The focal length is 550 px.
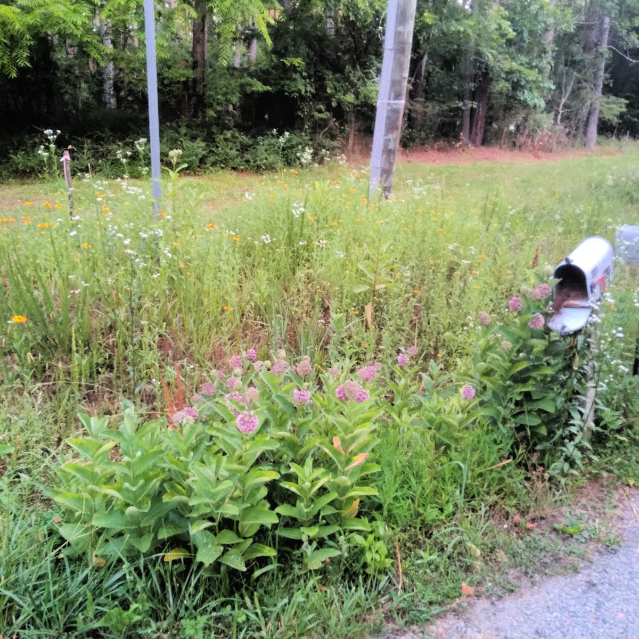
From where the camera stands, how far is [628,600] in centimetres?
218

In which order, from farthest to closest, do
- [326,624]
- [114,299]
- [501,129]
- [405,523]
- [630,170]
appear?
[501,129]
[630,170]
[114,299]
[405,523]
[326,624]

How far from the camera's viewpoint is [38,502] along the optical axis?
2.33 meters

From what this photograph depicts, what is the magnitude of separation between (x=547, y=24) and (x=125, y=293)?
24.4 meters

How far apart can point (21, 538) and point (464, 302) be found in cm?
309

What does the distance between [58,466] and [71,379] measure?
763 millimetres

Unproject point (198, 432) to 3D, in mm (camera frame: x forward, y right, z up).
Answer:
(2068, -456, -423)

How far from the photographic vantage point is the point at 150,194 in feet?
16.9

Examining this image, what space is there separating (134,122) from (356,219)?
1125cm

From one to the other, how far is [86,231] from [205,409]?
2629 millimetres

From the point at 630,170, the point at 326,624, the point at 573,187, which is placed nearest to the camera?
the point at 326,624

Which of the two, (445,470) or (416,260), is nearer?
(445,470)

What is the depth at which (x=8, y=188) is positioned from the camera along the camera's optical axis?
1083cm

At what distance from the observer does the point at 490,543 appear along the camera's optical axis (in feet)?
7.74

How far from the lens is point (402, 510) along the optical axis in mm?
2311

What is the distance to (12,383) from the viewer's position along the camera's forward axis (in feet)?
9.88

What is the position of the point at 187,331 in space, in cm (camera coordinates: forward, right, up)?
(348, -84, -8)

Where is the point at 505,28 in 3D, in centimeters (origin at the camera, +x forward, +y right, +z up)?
(1938, 654, 1025)

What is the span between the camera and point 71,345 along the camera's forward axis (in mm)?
3291

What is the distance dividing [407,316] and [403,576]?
1.98m

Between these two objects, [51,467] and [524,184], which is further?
[524,184]

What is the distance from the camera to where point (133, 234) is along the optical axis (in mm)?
4293

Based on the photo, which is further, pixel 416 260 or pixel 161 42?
pixel 161 42
